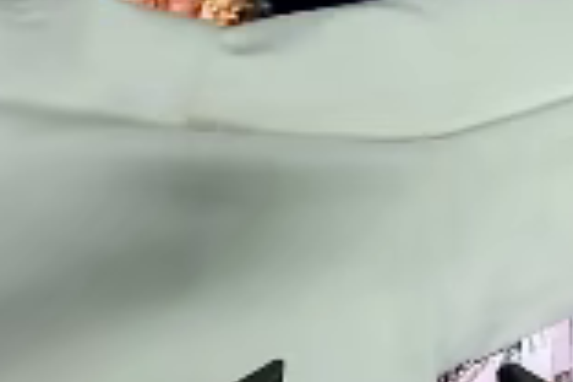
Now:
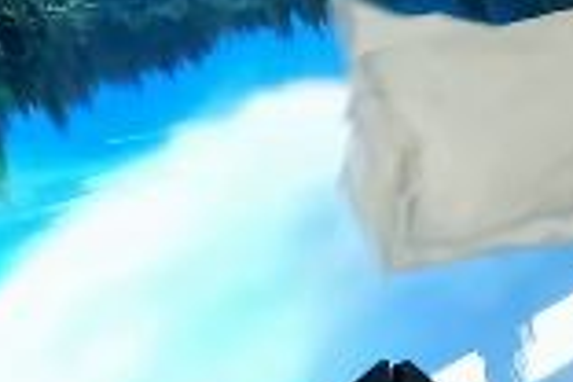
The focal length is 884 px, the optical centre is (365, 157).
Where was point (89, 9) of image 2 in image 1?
out of view
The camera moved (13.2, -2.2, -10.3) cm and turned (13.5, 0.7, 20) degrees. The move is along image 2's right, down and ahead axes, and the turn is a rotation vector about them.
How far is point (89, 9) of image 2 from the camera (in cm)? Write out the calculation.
Match in image 1: out of view, so can't triangulate
Depth by eye ≈ 50.3 cm
